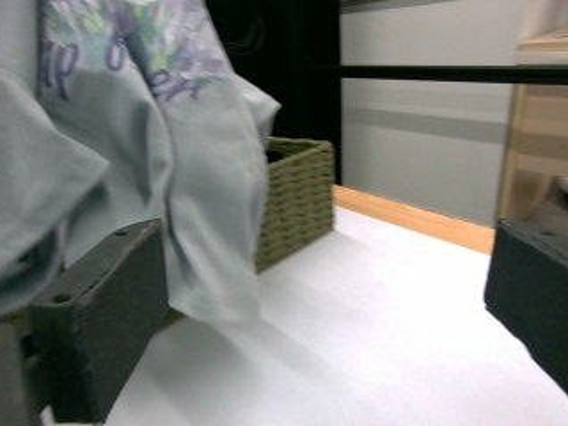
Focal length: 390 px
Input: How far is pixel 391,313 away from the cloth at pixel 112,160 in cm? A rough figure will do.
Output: Around 27 centimeters, point to point.
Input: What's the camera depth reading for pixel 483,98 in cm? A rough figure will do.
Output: 135 centimeters, roughly.
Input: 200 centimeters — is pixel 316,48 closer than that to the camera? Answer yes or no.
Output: Yes.
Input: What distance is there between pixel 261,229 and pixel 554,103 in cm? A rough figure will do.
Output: Around 126 centimeters.
